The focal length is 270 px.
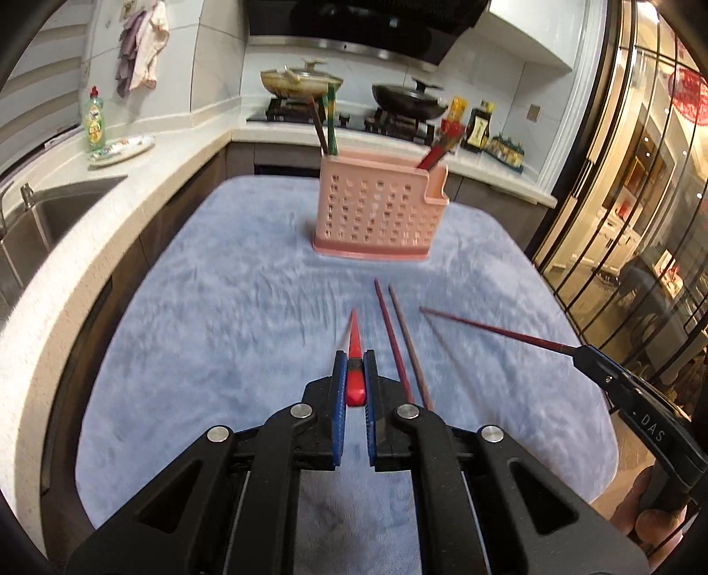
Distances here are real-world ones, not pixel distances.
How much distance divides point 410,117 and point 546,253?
0.94 meters

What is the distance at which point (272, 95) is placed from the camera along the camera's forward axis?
1.04m

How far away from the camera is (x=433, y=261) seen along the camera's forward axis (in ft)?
1.42

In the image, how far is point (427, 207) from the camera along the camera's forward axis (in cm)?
36.4

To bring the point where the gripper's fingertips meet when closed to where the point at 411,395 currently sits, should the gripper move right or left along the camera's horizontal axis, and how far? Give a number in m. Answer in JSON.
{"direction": "right", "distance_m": 0.057}

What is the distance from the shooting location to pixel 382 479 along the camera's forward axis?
191mm

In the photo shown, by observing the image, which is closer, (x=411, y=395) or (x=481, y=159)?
(x=411, y=395)

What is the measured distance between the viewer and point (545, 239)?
44.36 inches

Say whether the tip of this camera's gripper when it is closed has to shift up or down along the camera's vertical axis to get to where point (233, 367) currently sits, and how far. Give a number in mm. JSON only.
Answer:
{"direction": "down", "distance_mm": 45}

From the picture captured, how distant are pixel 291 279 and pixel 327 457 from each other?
0.986ft

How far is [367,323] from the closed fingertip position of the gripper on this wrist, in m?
0.19

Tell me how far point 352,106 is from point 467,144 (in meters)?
0.59

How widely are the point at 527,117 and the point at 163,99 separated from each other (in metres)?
1.63

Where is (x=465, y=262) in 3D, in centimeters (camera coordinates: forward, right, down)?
(45.0, 19.3, -4.4)

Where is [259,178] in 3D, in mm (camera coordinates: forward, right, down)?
(563, -218, -247)

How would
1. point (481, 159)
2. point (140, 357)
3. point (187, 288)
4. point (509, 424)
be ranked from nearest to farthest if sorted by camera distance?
point (140, 357)
point (509, 424)
point (187, 288)
point (481, 159)

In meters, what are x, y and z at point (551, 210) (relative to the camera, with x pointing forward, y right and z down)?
(1.000, 0.919, -0.357)

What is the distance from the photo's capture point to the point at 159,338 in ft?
0.79

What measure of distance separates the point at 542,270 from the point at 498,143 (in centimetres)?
70.0

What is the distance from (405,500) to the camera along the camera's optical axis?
17.8cm

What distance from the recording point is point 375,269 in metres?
0.39

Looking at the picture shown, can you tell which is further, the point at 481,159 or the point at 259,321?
the point at 481,159

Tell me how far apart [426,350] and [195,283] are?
0.30 m

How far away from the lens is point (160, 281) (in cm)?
29.8

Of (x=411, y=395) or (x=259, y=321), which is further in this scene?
(x=259, y=321)

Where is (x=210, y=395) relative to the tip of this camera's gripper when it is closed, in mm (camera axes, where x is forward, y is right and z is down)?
(85, -135, 67)

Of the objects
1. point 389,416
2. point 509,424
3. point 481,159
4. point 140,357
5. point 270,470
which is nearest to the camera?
point 270,470
